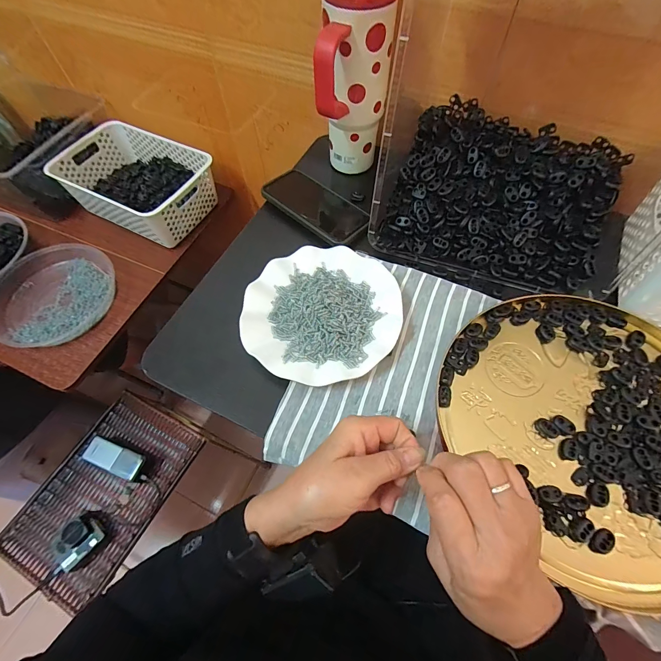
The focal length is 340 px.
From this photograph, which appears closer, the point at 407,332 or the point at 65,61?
the point at 407,332

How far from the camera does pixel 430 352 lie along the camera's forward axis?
39.4 cm

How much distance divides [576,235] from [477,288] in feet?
0.454

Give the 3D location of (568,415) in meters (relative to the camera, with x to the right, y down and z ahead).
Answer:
(0.246, 0.088, 0.351)

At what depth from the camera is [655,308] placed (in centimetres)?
38.3

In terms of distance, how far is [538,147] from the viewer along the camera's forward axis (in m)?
0.426

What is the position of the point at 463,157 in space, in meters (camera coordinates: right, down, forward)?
(0.168, -0.219, 0.430)

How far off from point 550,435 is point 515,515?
15.6cm

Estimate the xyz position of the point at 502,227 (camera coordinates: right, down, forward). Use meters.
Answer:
(0.215, -0.128, 0.425)

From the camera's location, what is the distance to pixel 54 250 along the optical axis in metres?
0.722

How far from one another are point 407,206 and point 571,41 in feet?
0.794

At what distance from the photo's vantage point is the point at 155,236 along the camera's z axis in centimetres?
72.8

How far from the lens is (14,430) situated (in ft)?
2.554

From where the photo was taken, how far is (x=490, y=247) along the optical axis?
1.405 ft

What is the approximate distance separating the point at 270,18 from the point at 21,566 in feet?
3.544

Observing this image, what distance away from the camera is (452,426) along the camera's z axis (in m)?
0.349

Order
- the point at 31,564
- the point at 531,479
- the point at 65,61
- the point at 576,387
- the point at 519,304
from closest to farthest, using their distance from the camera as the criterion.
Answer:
the point at 531,479
the point at 576,387
the point at 519,304
the point at 31,564
the point at 65,61

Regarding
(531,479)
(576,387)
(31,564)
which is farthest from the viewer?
(31,564)

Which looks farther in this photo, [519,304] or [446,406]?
[519,304]

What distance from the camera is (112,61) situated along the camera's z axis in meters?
0.772

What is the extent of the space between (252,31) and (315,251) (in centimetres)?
38.0

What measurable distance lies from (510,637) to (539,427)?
187mm

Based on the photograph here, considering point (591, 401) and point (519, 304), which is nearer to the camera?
point (591, 401)
